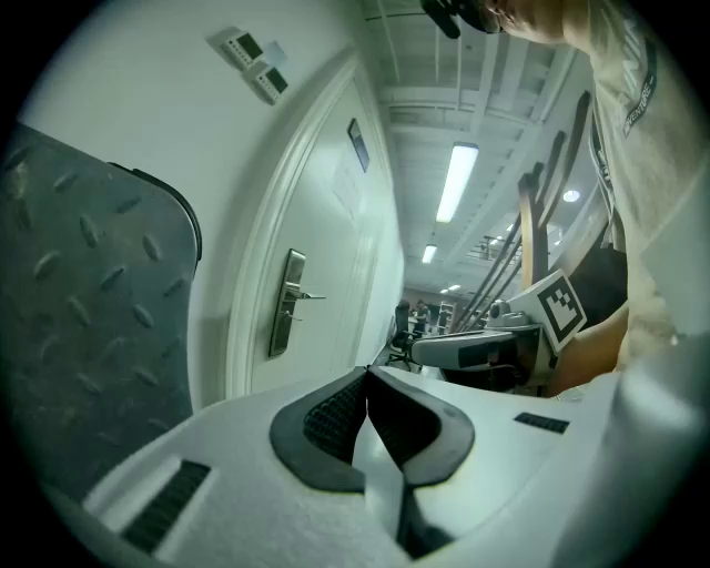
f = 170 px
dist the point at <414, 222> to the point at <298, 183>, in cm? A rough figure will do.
About 290 cm
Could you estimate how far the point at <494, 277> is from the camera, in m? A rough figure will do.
About 1.76 m
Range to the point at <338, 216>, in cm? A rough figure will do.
About 70 cm
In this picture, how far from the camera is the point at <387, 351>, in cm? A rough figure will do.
About 334 cm
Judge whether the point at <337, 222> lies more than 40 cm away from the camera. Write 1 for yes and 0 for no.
1
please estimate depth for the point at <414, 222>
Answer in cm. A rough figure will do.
About 293 cm
